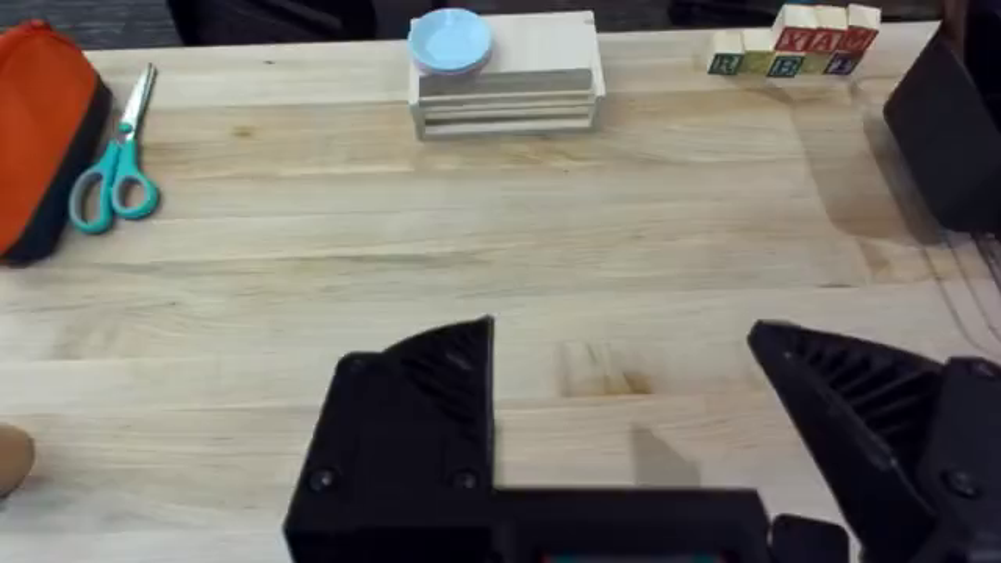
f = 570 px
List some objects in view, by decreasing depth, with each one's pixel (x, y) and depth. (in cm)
- wooden letter block: [784, 64], 59.0 cm
- wooden letter block: [812, 63], 58.9 cm
- wooden letter block: [842, 63], 58.9 cm
- wooden letter block: [726, 53], 58.3 cm
- wooden letter block: [759, 44], 58.1 cm
- teal scissors: [118, 168], 55.6 cm
- wooden letter block: [795, 27], 55.2 cm
- wooden letter block: [832, 22], 55.1 cm
- wooden letter block: [862, 21], 55.1 cm
- orange and black pouch: [55, 108], 54.4 cm
- white wooden crate: [543, 72], 54.3 cm
- light blue bowl: [452, 39], 54.0 cm
- black box: [940, 118], 46.4 cm

